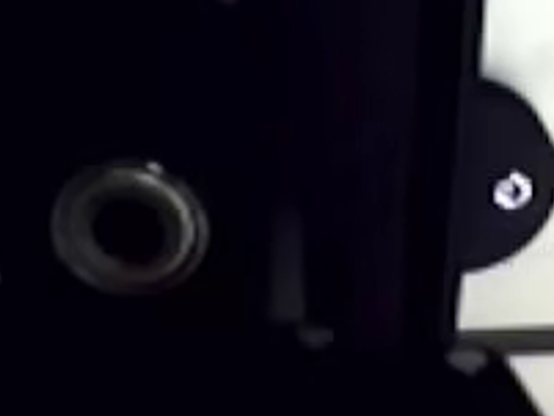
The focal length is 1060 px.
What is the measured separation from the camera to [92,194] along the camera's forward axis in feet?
0.738

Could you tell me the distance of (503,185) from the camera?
225 millimetres

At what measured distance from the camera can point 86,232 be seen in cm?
22.8

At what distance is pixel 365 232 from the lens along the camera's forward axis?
0.775 feet

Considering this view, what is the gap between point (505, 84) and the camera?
22.5 cm

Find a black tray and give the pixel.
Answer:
(445, 6)

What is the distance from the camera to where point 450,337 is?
0.238m

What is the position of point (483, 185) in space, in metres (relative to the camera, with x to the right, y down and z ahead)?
(0.044, -0.005, 0.225)

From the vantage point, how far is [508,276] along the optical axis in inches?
9.86

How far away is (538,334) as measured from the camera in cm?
26.3

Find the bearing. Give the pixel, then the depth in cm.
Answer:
[130,221], 22.9 cm
